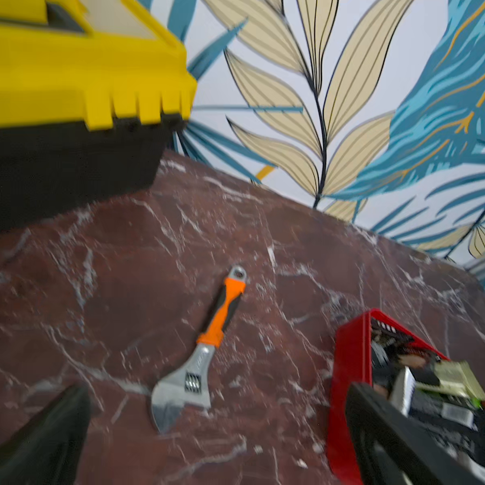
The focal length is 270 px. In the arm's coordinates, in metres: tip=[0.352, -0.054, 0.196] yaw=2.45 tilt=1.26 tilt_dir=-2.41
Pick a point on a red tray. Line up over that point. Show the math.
Red tray: at (353, 334)
Going straight down, the gripper lands at: (117, 462)
Offset right in the picture: about 0.262 m
Offset up in the picture: about 0.132 m
Picture right, in the arm's axes = (cos(yaw), sin(yaw)) = (cos(2.45), sin(2.45)) = (-0.770, 0.638)
Picture up, in the arm's axes = (-sin(yaw), cos(yaw)) = (-0.638, -0.770)
Move = offset right * picture right + offset up * picture up = 0.262 * (-0.770, 0.638) + 0.132 * (-0.638, -0.770) = (-0.286, 0.066) m
Goal = tip + move = (0.352, -0.054) + (-0.286, 0.066) = (0.066, 0.012) m
Distance to move = sqrt((-0.286)^2 + 0.066^2) = 0.294 m
Lined up before moving (within 0.02 m)? 0.294 >= 0.02, so no
